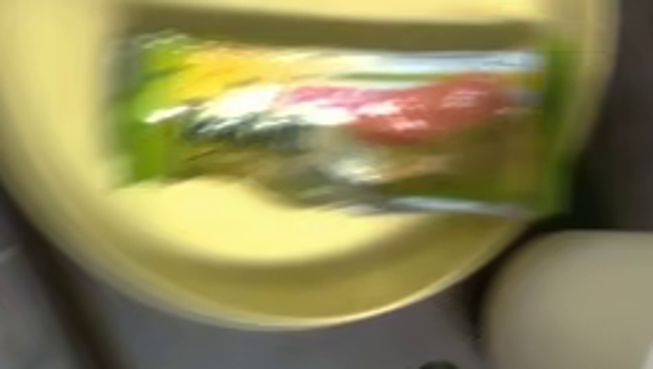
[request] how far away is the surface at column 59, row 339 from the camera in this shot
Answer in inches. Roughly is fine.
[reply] Looks like 9 in.
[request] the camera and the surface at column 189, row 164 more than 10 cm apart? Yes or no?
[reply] Yes
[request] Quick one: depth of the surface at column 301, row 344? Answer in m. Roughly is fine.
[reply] I'd say 0.26 m.
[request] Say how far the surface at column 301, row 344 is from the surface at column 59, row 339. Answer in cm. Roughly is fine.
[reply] Somewhere around 7 cm.
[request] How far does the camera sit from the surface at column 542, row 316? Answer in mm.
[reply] 249 mm from the camera.
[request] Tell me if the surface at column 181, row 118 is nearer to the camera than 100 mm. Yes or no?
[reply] No
